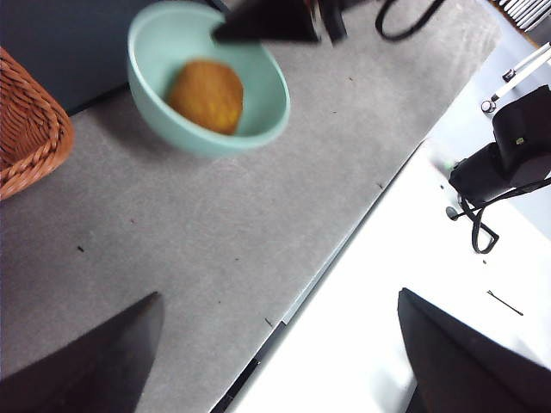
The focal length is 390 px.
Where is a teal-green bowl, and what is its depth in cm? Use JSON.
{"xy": [169, 34], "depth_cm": 32.3}
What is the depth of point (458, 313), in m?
0.426
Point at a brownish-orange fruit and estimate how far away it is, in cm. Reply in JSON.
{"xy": [205, 95], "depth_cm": 32.0}
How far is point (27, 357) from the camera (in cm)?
25.2
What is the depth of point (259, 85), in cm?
36.1
